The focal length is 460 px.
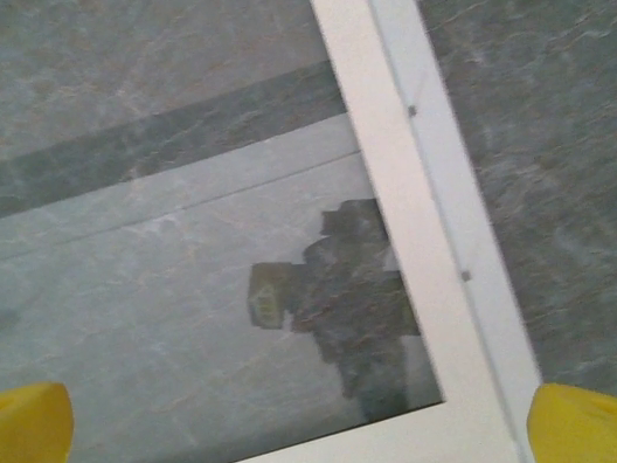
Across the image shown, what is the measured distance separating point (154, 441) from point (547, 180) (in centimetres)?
25.4

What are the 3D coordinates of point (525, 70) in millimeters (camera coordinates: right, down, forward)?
(113, -84, 239)

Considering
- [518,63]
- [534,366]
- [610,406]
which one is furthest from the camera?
[518,63]

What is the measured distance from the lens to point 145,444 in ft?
0.820

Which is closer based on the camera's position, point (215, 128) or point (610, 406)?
point (610, 406)

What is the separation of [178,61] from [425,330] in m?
0.195

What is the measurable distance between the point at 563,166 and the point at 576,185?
1.2cm

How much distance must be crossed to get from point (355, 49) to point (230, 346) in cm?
17.0

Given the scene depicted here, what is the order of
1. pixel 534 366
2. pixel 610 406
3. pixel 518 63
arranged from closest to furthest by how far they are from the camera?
pixel 610 406
pixel 534 366
pixel 518 63

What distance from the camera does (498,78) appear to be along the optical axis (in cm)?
23.9

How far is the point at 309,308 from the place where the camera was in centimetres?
24.5

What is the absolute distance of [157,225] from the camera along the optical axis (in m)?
0.249

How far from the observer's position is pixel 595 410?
0.259 ft

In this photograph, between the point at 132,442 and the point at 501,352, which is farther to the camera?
the point at 132,442

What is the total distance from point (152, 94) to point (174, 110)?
0.016m

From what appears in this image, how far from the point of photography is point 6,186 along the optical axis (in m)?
0.254

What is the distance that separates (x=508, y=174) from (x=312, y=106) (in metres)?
0.109

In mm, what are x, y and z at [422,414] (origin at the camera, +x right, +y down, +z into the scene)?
(59, 95, 236)

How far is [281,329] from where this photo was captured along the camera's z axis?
246mm

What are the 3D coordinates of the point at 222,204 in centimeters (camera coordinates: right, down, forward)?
(-4.7, -1.5, 24.7)

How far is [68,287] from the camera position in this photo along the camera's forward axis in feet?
0.827

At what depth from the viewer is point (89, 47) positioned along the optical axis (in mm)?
251

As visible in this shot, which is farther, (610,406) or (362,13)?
(362,13)
